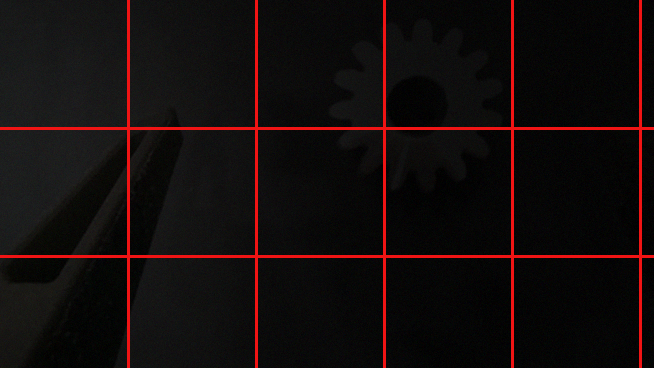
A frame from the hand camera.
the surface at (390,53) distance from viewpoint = 13 cm.
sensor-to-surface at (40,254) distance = 9 cm.
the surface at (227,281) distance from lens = 17 cm.
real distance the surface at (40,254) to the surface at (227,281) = 9 cm.
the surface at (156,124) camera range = 12 cm.
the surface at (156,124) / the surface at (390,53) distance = 6 cm.
